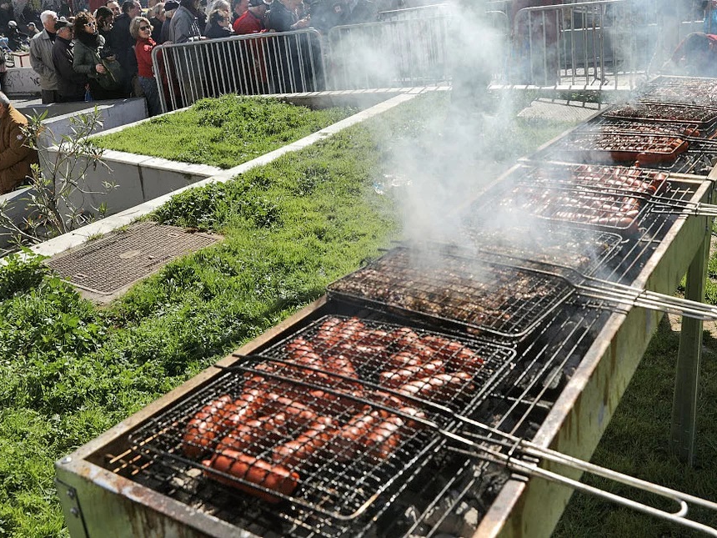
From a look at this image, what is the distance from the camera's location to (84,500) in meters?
2.23

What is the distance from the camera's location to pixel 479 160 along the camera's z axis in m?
8.79

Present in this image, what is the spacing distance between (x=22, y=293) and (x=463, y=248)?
4.10 metres

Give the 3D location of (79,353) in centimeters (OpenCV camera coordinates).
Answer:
(-193, 59, 515)

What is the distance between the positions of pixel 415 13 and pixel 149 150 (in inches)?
204

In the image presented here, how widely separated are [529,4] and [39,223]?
8.16 metres

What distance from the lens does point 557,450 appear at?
2145 mm

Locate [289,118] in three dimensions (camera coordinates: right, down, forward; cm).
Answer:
(-109, -240, 1166)

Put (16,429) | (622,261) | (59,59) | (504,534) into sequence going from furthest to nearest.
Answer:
(59,59)
(16,429)
(622,261)
(504,534)

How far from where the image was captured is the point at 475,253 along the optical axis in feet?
11.2

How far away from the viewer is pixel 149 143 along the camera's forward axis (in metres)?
10.7

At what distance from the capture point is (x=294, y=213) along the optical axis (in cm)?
755

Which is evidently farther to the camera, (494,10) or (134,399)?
(494,10)

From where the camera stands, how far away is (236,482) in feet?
6.93

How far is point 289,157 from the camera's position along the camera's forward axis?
922cm

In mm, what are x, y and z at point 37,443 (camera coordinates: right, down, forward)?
(-1822, 992, 4229)

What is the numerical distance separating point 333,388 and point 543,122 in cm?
862

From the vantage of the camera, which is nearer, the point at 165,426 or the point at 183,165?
the point at 165,426

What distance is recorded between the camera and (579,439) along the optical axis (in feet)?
7.64

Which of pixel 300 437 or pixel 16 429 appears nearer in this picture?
pixel 300 437

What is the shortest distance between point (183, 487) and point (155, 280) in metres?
4.14

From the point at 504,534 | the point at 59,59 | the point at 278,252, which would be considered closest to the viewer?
the point at 504,534

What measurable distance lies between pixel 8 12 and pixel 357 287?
128 feet
